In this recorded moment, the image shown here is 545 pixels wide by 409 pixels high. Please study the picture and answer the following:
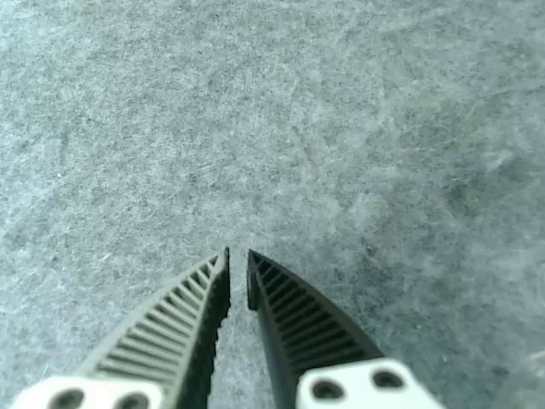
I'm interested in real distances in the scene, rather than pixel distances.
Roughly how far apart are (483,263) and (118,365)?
12.3 cm

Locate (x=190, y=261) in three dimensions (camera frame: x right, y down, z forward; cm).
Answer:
(-3.2, 2.1, 15.1)

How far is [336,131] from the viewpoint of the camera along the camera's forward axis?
0.157 m

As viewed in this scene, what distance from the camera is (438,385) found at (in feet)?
0.428

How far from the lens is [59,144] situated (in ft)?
0.563

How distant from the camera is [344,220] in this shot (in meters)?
0.148

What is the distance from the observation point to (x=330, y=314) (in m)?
0.099

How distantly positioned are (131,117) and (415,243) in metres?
0.130

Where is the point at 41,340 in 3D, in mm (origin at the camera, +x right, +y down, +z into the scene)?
(-90, 52, 150)

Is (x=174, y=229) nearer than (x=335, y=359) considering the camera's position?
No

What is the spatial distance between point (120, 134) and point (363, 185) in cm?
10.7

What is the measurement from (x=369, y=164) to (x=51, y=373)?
14.6 cm

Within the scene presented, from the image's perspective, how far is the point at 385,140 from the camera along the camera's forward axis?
0.153m

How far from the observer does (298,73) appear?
165 mm

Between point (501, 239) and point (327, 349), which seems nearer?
point (327, 349)

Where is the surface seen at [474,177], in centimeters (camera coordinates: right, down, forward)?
(7.6, -1.1, 14.5)

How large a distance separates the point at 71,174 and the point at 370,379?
148 mm

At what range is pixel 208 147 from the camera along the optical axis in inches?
6.40

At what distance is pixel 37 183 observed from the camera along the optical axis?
6.62 inches

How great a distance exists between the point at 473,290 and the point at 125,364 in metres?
0.116
